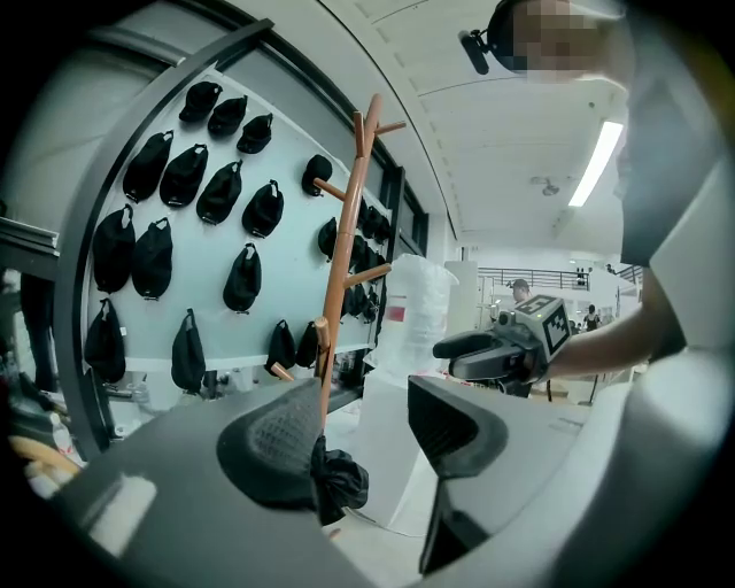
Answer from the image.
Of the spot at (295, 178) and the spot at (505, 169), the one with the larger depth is the spot at (505, 169).
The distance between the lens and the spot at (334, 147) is 1.00 m.
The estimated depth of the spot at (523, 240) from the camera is 2.70 m.
